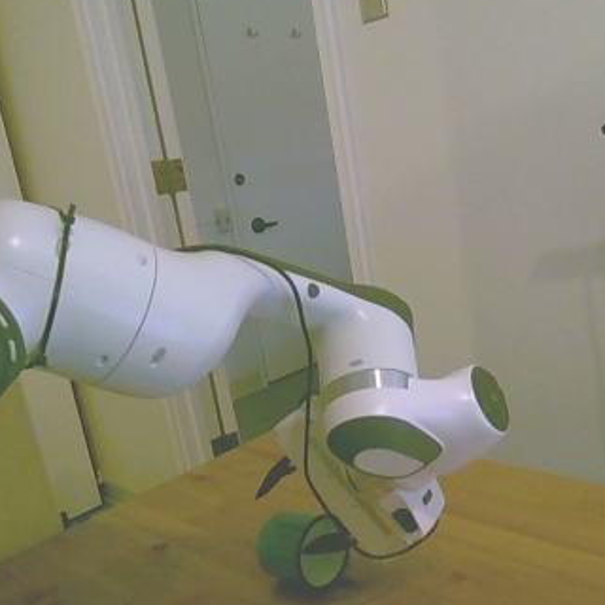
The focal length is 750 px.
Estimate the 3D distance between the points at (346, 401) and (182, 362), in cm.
18.2
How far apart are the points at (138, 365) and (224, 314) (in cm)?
7.0
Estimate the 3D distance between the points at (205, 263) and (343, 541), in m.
0.434
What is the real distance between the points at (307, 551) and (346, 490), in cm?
12.8
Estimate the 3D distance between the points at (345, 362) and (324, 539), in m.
0.293
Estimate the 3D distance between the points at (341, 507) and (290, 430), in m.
0.104
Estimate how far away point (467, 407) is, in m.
0.682
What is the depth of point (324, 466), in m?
0.819
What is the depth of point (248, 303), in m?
0.578
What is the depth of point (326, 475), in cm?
82.4
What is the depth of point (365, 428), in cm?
64.7
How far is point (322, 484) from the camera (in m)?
0.831
